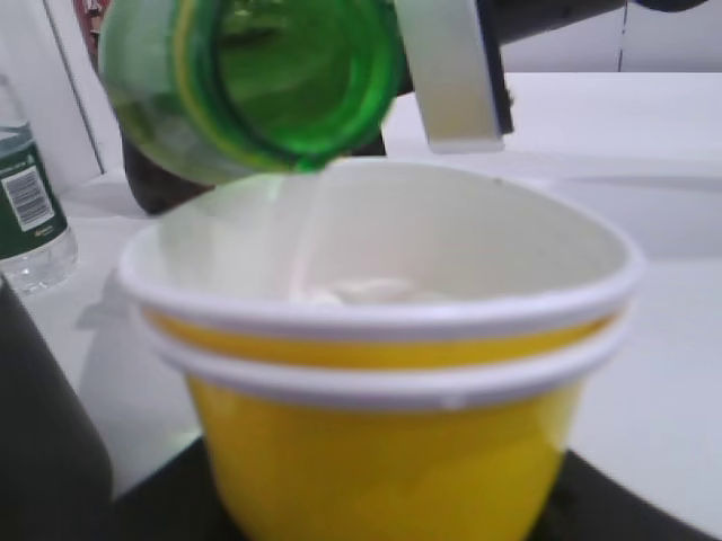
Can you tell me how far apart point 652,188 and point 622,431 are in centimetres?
21.7

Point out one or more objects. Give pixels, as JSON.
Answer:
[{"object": "yellow cup", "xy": [378, 418]}]

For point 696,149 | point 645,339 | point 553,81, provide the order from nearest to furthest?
point 645,339
point 696,149
point 553,81

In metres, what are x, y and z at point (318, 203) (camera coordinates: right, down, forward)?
(-0.009, -0.011, 0.121)

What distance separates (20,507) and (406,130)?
42.8cm

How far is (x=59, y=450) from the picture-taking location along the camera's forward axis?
15.6cm

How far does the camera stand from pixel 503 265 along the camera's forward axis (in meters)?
0.11

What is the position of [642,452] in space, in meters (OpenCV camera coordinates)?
(0.092, 0.066, 0.183)

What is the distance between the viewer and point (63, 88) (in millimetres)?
457

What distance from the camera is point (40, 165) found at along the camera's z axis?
0.31 m

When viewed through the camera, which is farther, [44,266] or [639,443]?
[44,266]

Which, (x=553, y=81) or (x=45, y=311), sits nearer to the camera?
(x=45, y=311)

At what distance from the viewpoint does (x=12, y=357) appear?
0.15m

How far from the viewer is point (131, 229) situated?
0.38 m

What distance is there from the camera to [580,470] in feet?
0.26

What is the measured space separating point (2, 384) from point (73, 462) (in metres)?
0.03

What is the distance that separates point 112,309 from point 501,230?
0.24 m

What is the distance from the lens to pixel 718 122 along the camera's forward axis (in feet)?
1.48
